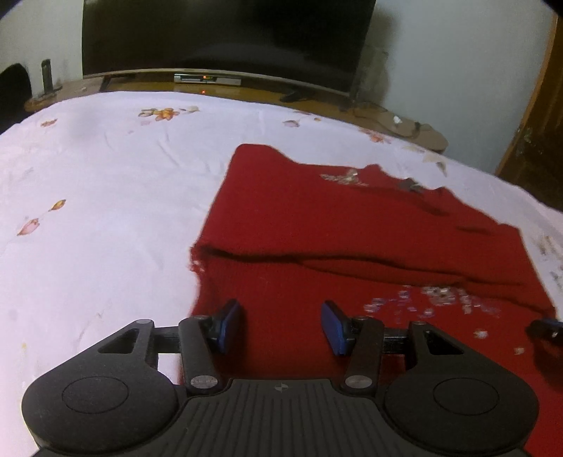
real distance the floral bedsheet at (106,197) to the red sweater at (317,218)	21 cm
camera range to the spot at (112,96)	43 cm
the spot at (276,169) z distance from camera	26 cm
